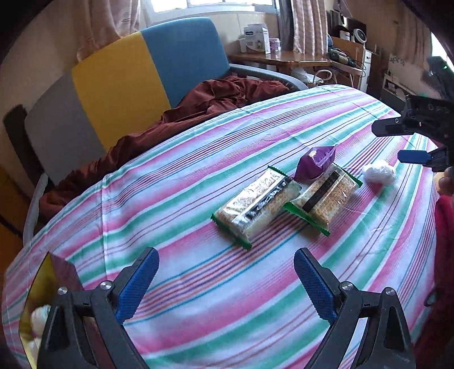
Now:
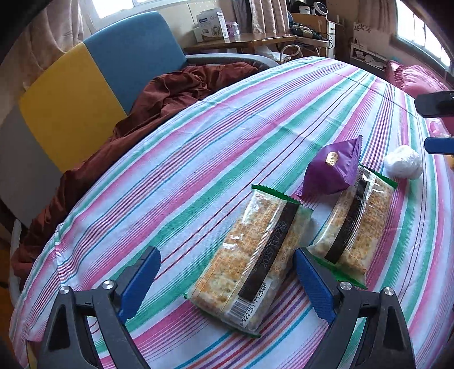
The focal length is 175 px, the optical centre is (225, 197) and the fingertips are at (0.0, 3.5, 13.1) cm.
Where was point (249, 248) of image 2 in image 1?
[257, 194]
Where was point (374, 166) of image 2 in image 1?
[354, 172]
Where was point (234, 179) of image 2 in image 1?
[254, 162]
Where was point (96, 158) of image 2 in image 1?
[152, 132]
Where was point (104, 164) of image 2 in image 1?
[159, 138]
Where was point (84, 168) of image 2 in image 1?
[141, 137]
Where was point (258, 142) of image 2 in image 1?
[275, 143]
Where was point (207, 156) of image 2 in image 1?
[239, 146]
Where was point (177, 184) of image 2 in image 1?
[217, 159]
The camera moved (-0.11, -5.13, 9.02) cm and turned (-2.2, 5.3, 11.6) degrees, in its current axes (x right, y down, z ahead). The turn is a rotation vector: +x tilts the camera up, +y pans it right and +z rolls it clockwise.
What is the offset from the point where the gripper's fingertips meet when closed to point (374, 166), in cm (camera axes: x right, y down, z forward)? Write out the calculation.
In image 1: (354, 172)
Lens distortion: too large to triangulate
Depth ≈ 14.3 cm
Right of the camera ≈ 17.0 cm
Down from the camera ≈ -3.6 cm
Offset = (right, down, depth) − fingertips = (17.0, -3.6, 14.3) − (0.0, 3.5, 13.1) = (17.0, -7.1, 1.2) cm
Between the fingers? no
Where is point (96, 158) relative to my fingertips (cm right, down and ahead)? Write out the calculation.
In image 1: (152, 132)
Lens distortion: too large to triangulate
Depth ≈ 21.6 cm
Right of the camera ≈ -20.7 cm
Down from the camera ≈ -6.3 cm
Offset = (right, down, depth) − fingertips = (-20.7, -6.3, 21.6) − (0.0, 3.5, 13.1) = (-20.7, -9.8, 8.5) cm
Between the fingers? no
